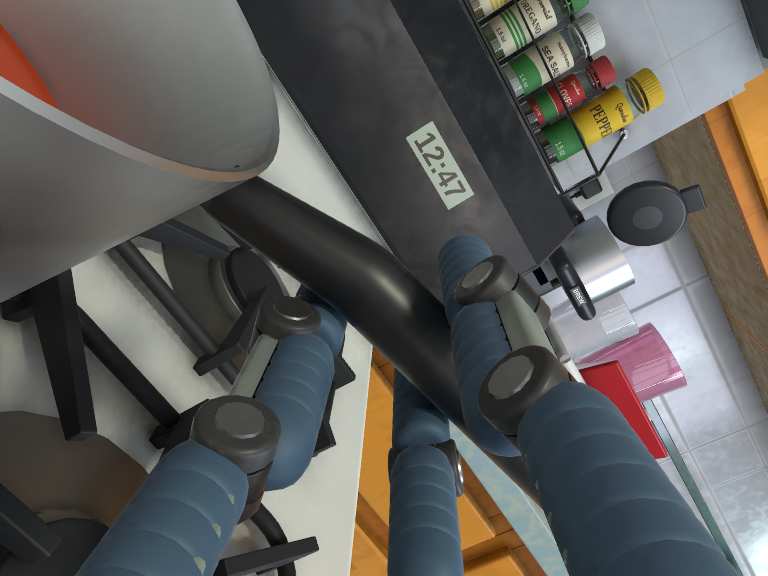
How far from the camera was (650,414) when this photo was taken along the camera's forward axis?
145.6 cm

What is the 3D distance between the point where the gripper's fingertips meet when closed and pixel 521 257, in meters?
0.473

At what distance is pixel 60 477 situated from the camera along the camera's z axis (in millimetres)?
243

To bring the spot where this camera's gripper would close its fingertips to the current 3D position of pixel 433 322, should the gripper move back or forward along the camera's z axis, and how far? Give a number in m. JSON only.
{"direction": "back", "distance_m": 0.024}

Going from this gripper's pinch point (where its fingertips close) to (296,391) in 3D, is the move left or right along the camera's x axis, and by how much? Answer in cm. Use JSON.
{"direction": "left", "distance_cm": 2.3}

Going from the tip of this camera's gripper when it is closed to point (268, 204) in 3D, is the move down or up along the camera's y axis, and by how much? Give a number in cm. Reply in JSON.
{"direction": "up", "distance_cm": 3.0}

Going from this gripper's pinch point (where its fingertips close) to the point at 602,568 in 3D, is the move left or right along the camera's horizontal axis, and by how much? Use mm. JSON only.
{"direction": "right", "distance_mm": 17}

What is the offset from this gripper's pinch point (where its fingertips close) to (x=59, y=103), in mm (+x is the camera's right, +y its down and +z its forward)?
(-115, -73, 29)

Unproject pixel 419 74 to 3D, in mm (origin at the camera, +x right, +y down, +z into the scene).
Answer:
(33, -200, 543)

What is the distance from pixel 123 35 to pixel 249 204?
10.4 centimetres

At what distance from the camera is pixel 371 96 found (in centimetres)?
54.9

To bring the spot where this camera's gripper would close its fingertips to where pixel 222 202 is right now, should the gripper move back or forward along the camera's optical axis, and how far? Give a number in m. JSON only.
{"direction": "back", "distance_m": 0.035}

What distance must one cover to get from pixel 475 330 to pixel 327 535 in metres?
0.335

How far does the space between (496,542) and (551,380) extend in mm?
877

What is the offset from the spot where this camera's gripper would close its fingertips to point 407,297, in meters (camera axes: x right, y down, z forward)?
(0.000, -0.009, -0.027)

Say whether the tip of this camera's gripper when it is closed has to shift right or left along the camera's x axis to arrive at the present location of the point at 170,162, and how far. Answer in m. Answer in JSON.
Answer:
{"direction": "left", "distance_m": 0.041}

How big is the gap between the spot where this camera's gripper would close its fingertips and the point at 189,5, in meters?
0.126

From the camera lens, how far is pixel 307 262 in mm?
135

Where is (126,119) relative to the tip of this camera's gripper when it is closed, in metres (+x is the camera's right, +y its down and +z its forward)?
(-0.089, -0.066, 0.022)

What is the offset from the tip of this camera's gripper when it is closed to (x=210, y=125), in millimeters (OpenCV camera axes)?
(-57, -59, 6)
